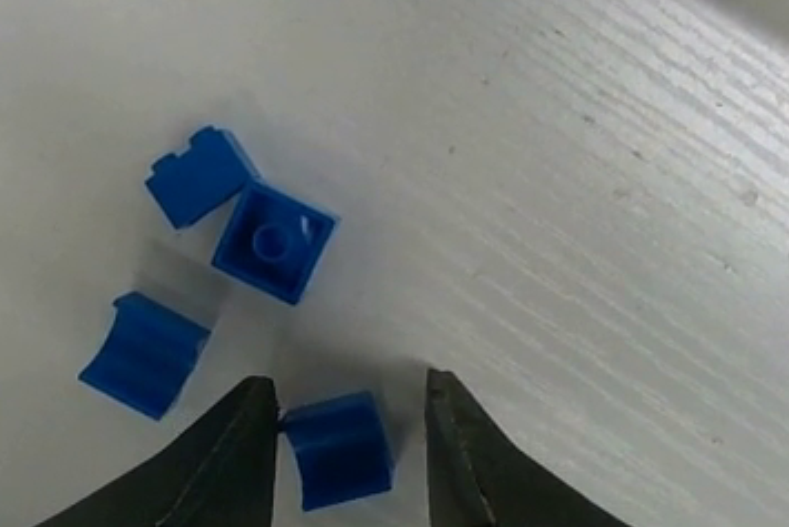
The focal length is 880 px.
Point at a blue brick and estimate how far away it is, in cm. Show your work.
Location: (336, 448)
Edge pixels: (326, 402), (351, 499)
Size in pixels = √((351 - 326)² + (499 - 402)²) = 100 px
Physical size ≈ 1.7 cm
Distance from the camera = focal length × physical size / size in pixels = 880 × 1.7 / 100 = 15.0 cm
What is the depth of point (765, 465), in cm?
14.9
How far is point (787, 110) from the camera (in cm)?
14.1
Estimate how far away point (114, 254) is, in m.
0.15
